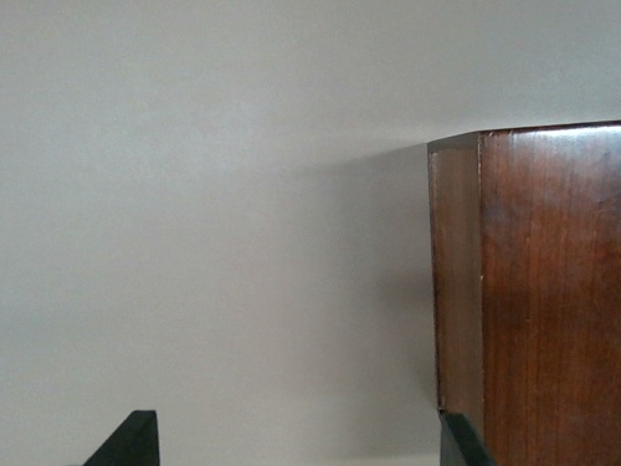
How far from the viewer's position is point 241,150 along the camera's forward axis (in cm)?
59.0

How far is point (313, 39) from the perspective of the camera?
1.858 ft

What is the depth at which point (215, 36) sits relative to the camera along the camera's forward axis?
57.3 cm

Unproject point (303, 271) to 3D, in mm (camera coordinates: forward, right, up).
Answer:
(605, -8, -49)

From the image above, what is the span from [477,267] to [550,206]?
7.3 centimetres

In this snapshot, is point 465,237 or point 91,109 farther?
point 91,109

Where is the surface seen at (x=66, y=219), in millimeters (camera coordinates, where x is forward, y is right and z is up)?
(614, -305, 17)

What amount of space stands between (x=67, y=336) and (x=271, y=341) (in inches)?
10.57

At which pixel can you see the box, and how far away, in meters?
(599, 326), 0.377 meters

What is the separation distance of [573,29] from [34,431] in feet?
2.800

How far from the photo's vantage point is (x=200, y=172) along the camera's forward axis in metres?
0.596

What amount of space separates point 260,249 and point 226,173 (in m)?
0.101

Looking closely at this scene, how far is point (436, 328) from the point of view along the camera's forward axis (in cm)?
59.1

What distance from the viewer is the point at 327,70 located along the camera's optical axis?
57.0 centimetres

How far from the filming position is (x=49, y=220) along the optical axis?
2.019ft

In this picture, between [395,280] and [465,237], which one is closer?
[465,237]

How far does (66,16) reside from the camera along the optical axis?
1.904 ft

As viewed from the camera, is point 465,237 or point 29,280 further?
point 29,280
